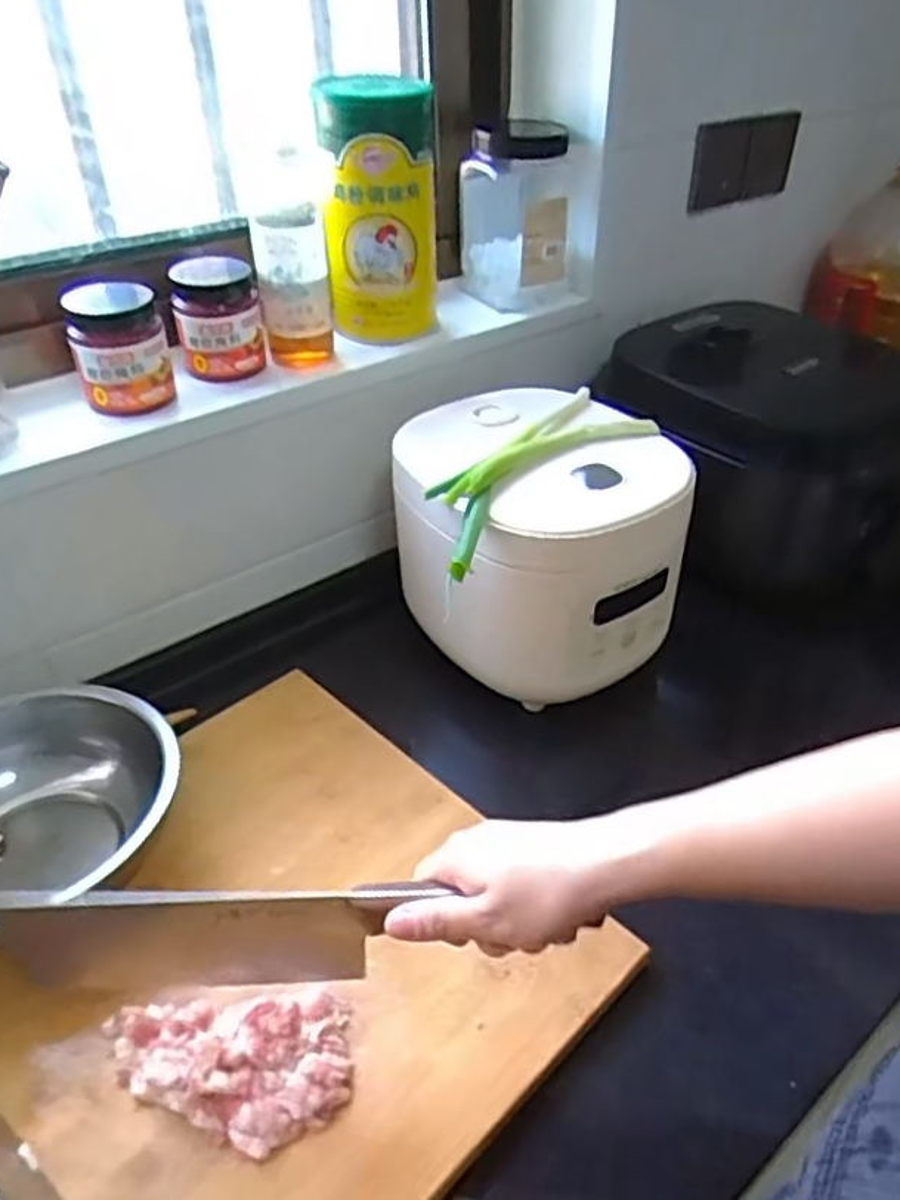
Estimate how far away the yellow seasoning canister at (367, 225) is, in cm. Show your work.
Edge pixels: (372, 73), (377, 343)
Actual span ≈ 24.2 cm
Apparent span = √((377 - 372)² + (343 - 73)²) = 270 px
Focal length ≈ 870 px
Depth = focal length × actual span / apparent span = 870 × 24.2 / 270 = 78.0 cm
